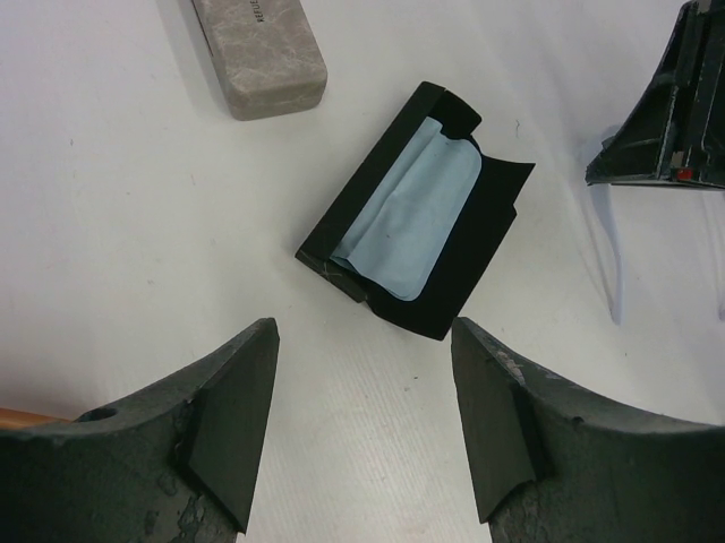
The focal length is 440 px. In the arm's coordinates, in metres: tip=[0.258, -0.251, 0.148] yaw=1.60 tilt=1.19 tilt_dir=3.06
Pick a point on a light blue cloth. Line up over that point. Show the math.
Light blue cloth: at (397, 238)
Spot straight below the gripper: (307, 363)
Gap right in the picture ≈ 0.055 m
Gap up in the picture ≈ 0.083 m
Picture right, in the arm's axes = (cos(yaw), sin(yaw)) = (cos(1.60), sin(1.60)) = (-0.029, 1.000)
Picture up, in the arm's axes = (-sin(yaw), cos(yaw)) = (-1.000, -0.029)
Move = gap right * picture right + gap up * picture up = 0.055 * (-0.029, 1.000) + 0.083 * (-1.000, -0.029) = (-0.085, 0.053) m
Goal = tip + move = (0.258, -0.251) + (-0.085, 0.053) = (0.173, -0.198) m
Distance to move = sqrt((-0.085)^2 + 0.053^2) = 0.100 m
Already lined up (within 0.02 m)? 0.100 >= 0.02, so no
